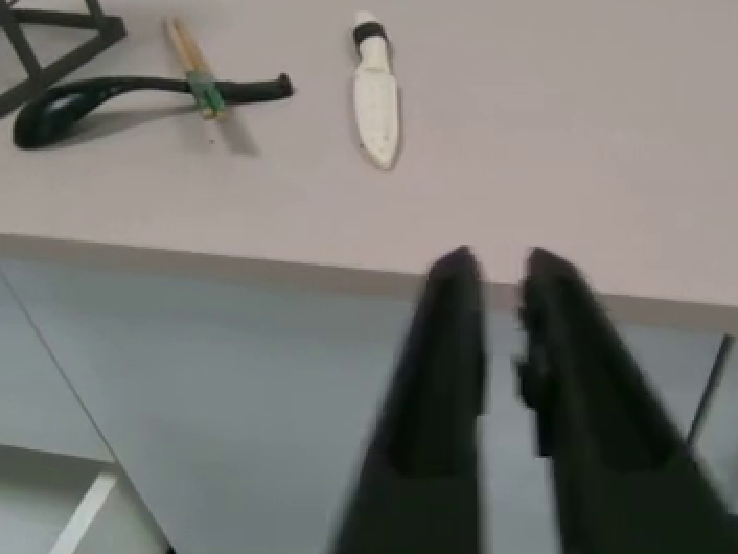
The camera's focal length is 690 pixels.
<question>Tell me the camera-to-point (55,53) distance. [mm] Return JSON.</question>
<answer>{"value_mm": 519}</answer>
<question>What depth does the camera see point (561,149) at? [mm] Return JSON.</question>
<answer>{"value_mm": 365}</answer>
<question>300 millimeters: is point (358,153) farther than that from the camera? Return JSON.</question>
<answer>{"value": true}</answer>
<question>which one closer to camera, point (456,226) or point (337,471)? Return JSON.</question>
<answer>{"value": "point (456,226)"}</answer>
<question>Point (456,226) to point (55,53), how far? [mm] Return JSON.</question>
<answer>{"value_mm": 354}</answer>
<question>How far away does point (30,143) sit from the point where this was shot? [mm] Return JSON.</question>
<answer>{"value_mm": 413}</answer>
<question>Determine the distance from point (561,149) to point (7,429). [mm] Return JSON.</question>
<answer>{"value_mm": 428}</answer>
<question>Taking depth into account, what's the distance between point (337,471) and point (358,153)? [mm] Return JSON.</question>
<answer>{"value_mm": 196}</answer>
